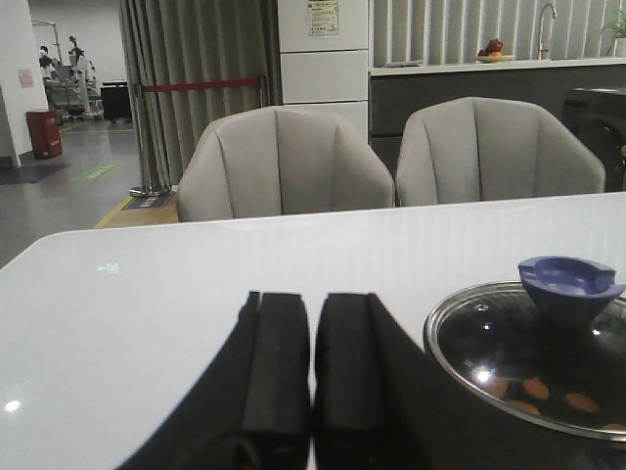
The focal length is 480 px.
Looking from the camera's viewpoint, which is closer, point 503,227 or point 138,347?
point 138,347

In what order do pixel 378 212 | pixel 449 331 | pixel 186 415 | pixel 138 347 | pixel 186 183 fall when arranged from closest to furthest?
pixel 186 415 → pixel 449 331 → pixel 138 347 → pixel 378 212 → pixel 186 183

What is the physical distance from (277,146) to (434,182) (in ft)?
1.283

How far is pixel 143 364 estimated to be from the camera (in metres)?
0.464

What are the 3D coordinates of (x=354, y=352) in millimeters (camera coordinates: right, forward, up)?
(8, 90, -26)

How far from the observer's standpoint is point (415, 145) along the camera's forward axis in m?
1.136

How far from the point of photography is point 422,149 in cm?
114.0

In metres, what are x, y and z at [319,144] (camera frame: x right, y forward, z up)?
(0.013, 1.138, 0.163)

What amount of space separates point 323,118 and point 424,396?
1119mm

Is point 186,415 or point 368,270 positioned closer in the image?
point 186,415

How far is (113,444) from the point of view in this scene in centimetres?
36.7

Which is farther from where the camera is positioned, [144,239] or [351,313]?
[144,239]

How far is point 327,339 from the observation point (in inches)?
3.65

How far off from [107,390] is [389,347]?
417 millimetres

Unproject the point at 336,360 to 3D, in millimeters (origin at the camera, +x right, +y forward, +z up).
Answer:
(4, 87, -27)

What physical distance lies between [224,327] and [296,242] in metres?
0.258

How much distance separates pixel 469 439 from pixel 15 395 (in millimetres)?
478

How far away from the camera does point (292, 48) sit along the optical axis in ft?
9.532

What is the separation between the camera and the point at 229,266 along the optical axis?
2.221 ft

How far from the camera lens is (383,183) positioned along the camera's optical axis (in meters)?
1.076

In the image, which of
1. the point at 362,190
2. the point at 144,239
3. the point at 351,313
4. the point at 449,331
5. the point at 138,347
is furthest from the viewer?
the point at 362,190

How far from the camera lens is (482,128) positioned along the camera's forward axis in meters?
1.202

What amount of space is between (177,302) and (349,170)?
61.5cm
